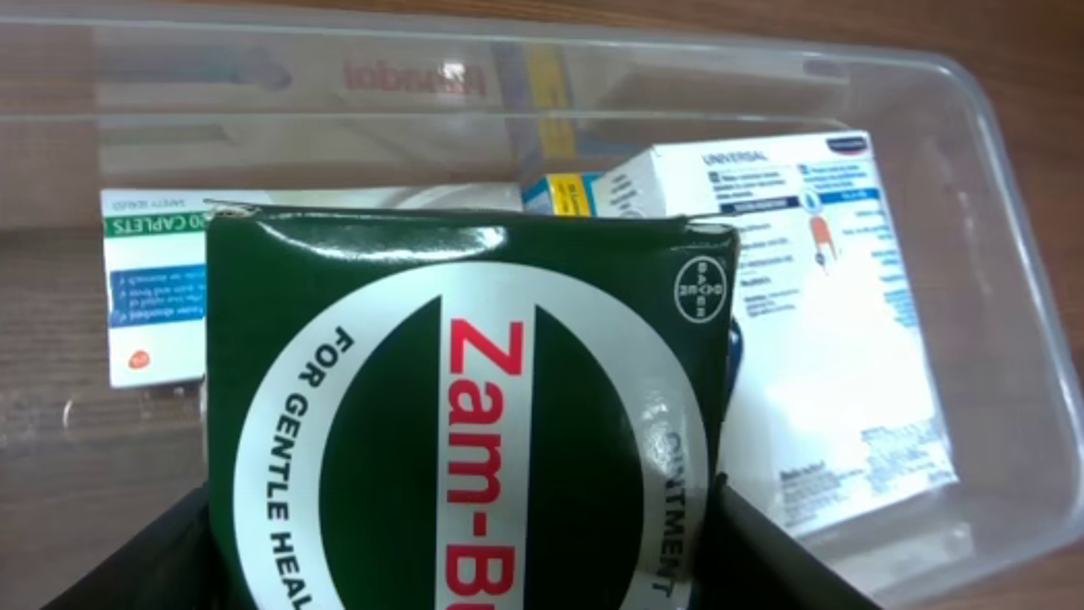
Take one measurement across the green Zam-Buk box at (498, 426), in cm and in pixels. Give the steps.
Real size ≈ 5.6 cm
Opposite edges: (209, 419), (715, 432)
Size in pixels = √((715 - 209)² + (432 - 419)²) = 506 px
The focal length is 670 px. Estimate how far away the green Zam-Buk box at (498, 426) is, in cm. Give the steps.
Depth = focal length × real size / size in pixels = 670 × 5.6 / 506 = 7.4 cm
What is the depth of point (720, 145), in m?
0.18
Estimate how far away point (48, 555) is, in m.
0.17
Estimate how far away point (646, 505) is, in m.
0.07
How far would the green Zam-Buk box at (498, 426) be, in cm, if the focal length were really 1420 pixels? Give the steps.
Depth = focal length × real size / size in pixels = 1420 × 5.6 / 506 = 15.7 cm
